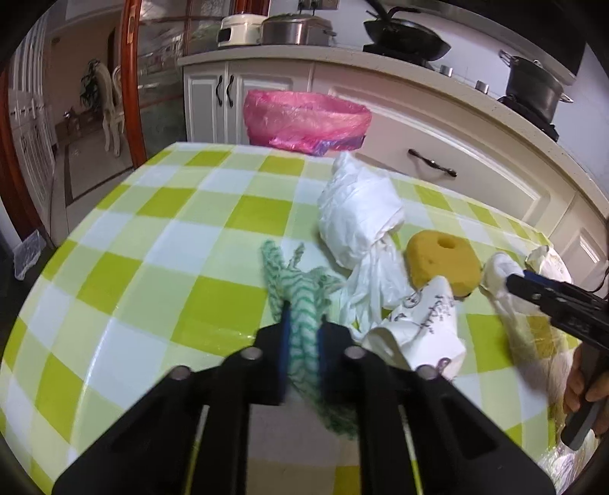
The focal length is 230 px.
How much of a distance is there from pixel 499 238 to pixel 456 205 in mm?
91

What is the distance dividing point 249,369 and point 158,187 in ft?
0.868

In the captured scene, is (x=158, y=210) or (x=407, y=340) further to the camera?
(x=158, y=210)

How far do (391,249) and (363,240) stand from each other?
0.027 m

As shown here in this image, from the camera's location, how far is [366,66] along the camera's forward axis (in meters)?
0.393

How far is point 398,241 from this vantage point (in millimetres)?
221

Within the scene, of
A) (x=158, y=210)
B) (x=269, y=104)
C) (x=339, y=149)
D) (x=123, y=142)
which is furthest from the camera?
(x=123, y=142)

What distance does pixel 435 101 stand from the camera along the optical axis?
0.372m

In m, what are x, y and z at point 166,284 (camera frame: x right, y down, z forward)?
(-0.104, 0.025, 0.155)

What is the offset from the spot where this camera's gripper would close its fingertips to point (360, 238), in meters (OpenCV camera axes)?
(0.038, -0.043, 0.022)

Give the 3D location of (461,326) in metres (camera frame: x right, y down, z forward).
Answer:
(0.132, 0.063, 0.157)

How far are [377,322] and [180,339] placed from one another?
4.94 inches

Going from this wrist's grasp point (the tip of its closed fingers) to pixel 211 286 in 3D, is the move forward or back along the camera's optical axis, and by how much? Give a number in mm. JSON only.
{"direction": "forward", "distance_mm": 31}

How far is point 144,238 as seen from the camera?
18.4cm

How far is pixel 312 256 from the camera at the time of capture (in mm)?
194

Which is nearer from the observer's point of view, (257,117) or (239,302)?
(239,302)

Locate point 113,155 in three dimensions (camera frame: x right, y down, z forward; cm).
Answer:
(-195.6, -98.3, 166.5)

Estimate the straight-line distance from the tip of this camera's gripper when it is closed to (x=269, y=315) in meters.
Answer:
0.032

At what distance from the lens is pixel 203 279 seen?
0.164m

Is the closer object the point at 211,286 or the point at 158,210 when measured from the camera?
the point at 211,286

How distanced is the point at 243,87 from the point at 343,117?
22.16 inches

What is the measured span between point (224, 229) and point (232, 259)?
38mm

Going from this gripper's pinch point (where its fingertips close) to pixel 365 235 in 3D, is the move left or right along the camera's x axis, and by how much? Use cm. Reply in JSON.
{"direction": "right", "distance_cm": 4.1}

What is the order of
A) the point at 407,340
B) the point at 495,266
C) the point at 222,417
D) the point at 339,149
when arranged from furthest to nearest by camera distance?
the point at 339,149
the point at 495,266
the point at 407,340
the point at 222,417

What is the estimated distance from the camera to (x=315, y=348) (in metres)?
0.094

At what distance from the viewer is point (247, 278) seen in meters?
0.170

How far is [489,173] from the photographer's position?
38.0 centimetres
